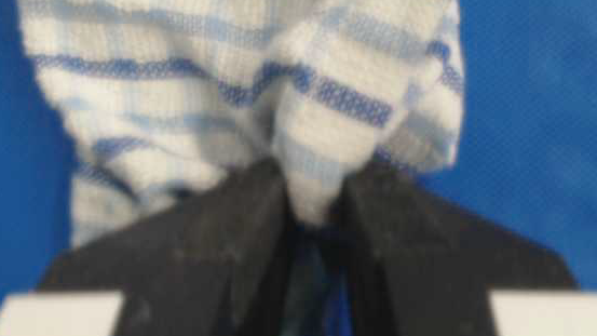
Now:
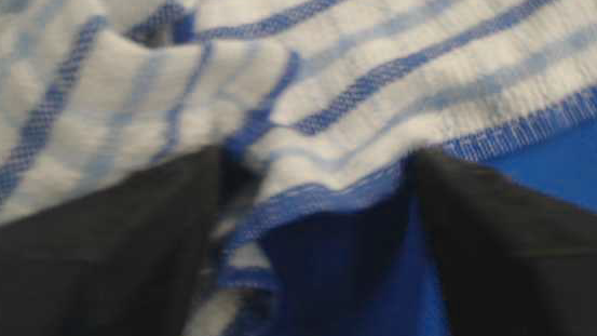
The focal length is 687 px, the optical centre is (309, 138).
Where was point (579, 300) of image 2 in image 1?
on the gripper
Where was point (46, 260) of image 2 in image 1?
on the gripper
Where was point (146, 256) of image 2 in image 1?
on the gripper
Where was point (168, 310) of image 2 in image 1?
on the gripper
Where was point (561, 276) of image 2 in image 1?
on the gripper
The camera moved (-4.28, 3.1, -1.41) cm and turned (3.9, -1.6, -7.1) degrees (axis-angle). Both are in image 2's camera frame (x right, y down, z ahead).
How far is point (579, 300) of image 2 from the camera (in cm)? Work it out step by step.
Match in image 1: it moves with the camera, so can't triangulate
Depth by eye ~ 8.8 cm
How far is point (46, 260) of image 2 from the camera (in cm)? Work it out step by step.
Match in image 1: it moves with the camera, so can't triangulate
Depth by eye ~ 9.3 cm
